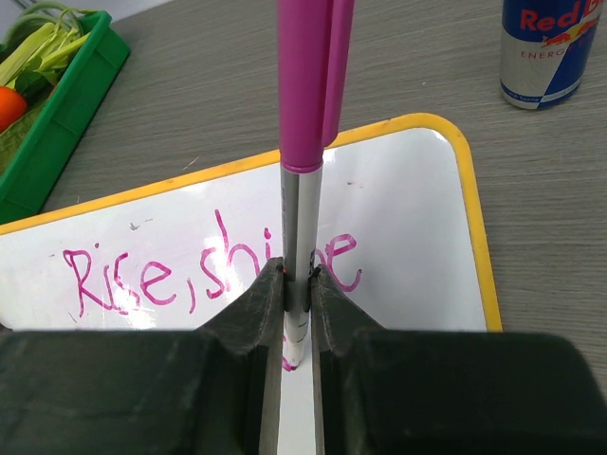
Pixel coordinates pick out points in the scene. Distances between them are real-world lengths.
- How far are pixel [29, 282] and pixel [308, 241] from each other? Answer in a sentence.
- A string stretched from pixel [29, 282] to pixel [308, 241] would measure 20.9 centimeters.
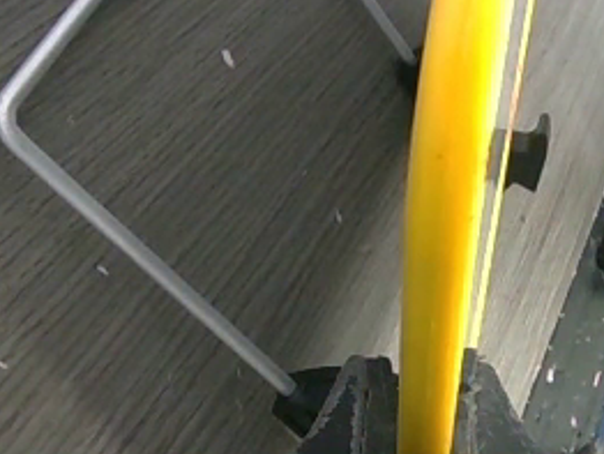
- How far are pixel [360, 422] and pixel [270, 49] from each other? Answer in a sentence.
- A string stretched from pixel [360, 422] to pixel [270, 49] would measure 19.6 centimeters.
